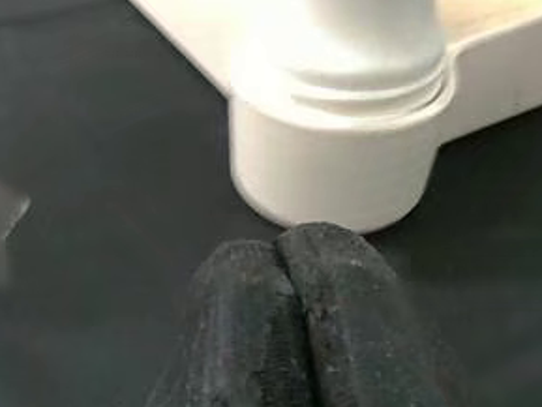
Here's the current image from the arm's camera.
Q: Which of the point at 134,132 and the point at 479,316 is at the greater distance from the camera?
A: The point at 134,132.
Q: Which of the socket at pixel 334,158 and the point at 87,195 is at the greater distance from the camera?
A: The point at 87,195.
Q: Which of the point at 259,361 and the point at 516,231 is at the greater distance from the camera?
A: The point at 516,231.
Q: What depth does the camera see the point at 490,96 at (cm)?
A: 20.7cm.
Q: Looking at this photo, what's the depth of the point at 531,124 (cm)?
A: 22.8cm.
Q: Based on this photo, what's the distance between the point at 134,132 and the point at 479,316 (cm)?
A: 10.6cm.
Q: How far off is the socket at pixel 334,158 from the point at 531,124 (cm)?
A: 8.7cm.
